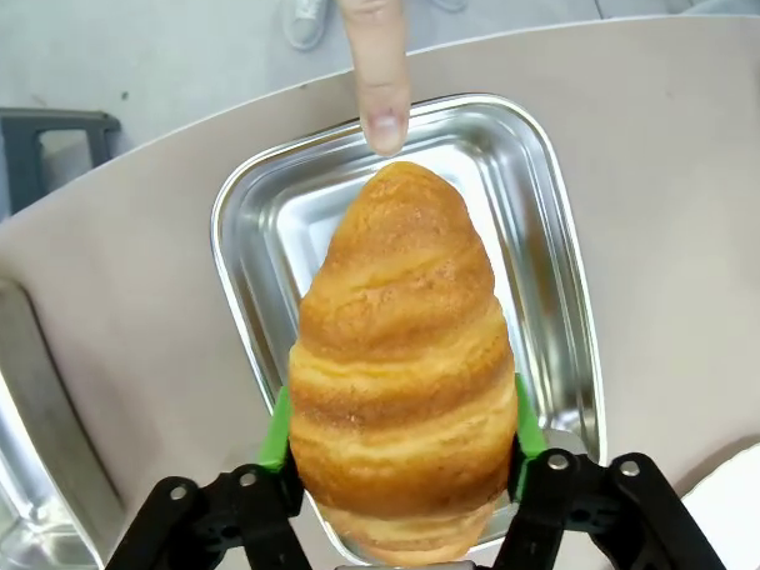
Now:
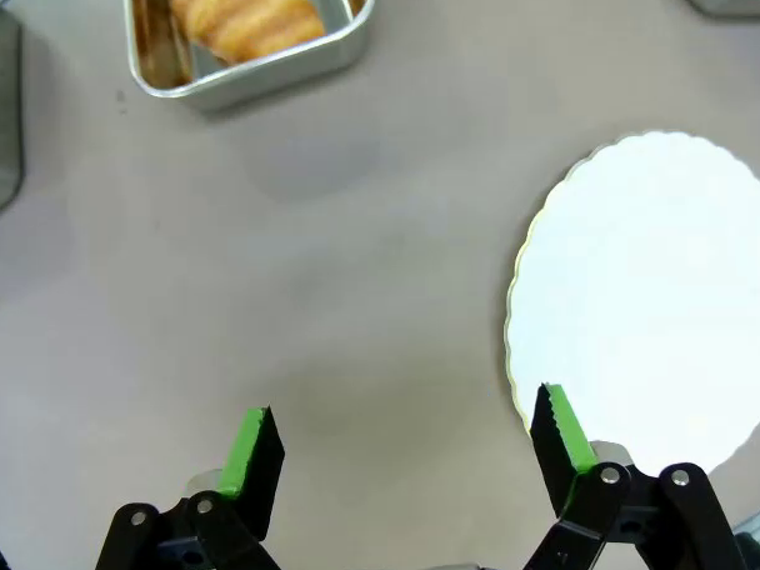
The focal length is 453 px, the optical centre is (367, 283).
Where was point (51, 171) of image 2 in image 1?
hidden
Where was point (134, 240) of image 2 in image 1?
out of view
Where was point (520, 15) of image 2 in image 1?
[682, 360]
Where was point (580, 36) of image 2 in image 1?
[720, 368]
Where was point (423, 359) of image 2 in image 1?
out of view
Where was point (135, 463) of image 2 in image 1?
out of view
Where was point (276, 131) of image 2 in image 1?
hidden
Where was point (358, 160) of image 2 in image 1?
hidden
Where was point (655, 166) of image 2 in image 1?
[735, 472]
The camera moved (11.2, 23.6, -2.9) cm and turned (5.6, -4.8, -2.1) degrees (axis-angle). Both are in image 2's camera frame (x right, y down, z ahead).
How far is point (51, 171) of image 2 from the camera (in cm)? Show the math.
Same point in image 1: hidden, so can't triangulate
Depth ≈ 25.4 cm
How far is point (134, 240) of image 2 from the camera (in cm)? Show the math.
Same point in image 1: out of view, so can't triangulate
Depth ≈ 25.3 cm
